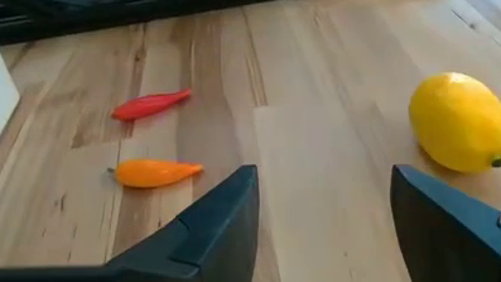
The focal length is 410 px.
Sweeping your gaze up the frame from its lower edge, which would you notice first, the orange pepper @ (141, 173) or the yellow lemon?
The orange pepper.

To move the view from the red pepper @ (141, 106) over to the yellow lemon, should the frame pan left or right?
Right.

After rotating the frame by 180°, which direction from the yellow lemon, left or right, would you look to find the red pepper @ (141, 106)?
Right.

